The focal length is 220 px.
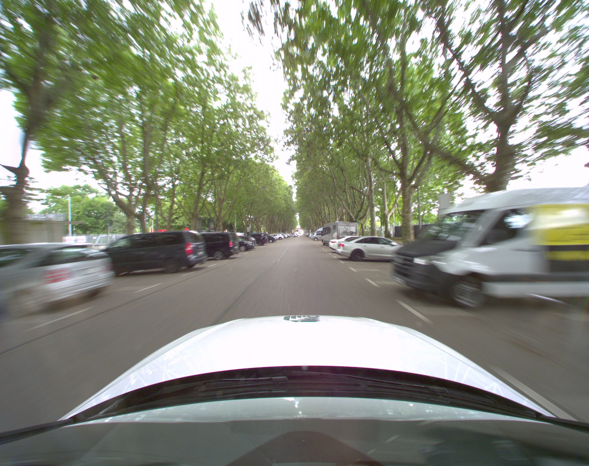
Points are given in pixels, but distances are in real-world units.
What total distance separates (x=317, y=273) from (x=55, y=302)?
7.07 meters

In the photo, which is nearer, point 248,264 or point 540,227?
point 540,227

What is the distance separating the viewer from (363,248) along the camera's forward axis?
12281 mm

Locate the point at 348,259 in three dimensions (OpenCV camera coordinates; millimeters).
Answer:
(3001, 1631, 13325)

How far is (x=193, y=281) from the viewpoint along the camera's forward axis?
774 cm

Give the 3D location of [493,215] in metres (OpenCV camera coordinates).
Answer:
(4.08, -0.34, 4.61)

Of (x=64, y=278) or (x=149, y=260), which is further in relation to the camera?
(x=149, y=260)

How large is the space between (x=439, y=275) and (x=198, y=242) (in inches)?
392

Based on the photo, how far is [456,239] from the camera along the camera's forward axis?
472cm

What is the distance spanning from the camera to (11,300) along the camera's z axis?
4.82 metres

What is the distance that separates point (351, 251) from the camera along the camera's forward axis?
497 inches

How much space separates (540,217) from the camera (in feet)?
15.2

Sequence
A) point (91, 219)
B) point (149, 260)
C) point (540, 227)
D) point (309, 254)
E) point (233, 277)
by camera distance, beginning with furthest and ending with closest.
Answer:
point (91, 219) > point (309, 254) > point (149, 260) > point (233, 277) > point (540, 227)

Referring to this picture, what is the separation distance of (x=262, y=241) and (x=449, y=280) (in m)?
29.1

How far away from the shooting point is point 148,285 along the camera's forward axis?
24.2 ft

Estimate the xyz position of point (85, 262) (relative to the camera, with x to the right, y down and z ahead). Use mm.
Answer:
(-5409, 759, 5582)

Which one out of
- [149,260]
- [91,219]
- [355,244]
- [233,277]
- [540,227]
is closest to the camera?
[540,227]

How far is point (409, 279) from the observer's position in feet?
16.7

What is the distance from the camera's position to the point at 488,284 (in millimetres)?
4567

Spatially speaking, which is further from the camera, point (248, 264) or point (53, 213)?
point (53, 213)

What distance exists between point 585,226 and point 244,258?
1474 cm

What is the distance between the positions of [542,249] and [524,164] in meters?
15.0

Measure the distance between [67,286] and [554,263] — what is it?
34.7 feet
